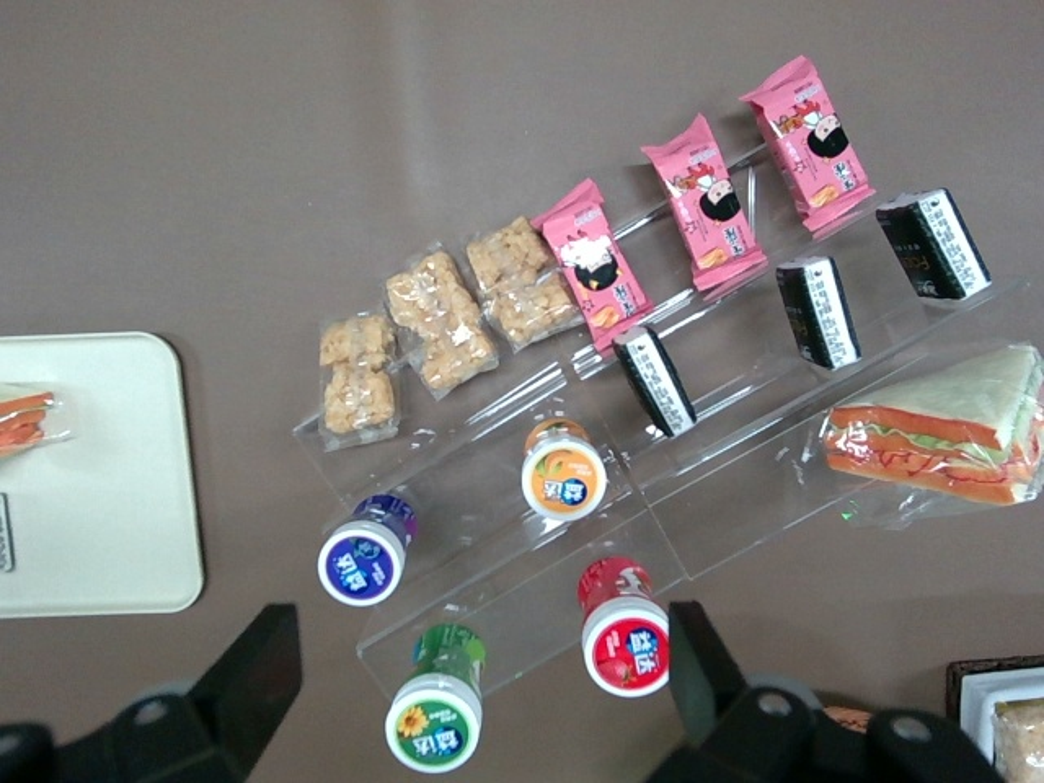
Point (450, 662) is 7.9 inches above the table.
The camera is 22.3 inches above the table.
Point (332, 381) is 1.6 inches above the table.
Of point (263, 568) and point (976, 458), point (263, 568) is lower.
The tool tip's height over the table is 16.5 inches.
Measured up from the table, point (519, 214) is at 0.0 inches.
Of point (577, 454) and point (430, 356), point (577, 454) is higher.
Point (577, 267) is 2.5 inches above the table.
